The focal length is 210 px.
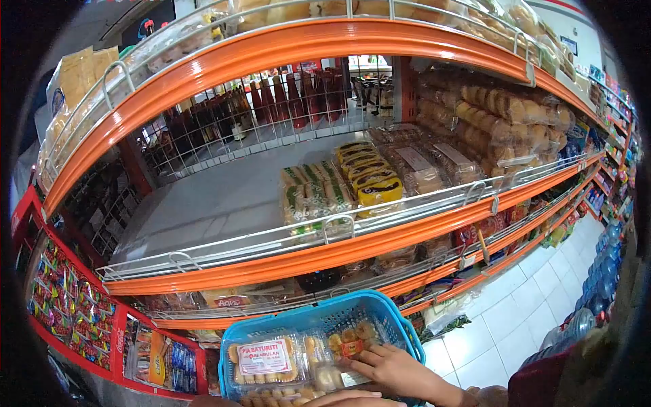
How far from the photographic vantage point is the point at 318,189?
0.285 metres

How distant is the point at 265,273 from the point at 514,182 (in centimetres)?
49.0

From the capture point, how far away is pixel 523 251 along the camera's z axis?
828 mm

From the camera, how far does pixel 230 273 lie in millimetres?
267

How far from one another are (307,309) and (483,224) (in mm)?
464

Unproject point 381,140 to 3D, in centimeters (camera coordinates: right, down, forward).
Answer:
(10.6, -14.4, 41.2)

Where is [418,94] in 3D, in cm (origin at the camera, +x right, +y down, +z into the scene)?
(23.6, -31.2, 46.7)

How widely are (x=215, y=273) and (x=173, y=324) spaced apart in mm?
382

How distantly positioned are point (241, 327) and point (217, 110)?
0.668m

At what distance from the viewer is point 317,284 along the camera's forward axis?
1.326ft

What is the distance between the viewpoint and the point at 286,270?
0.911ft

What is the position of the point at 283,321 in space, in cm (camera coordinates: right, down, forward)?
(-10.0, 23.7, 39.0)

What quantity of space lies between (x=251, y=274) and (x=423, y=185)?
0.282m

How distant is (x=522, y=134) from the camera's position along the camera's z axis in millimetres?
241

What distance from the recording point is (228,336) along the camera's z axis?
0.355 meters

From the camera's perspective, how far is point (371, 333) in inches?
15.53

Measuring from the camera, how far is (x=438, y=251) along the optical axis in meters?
0.406
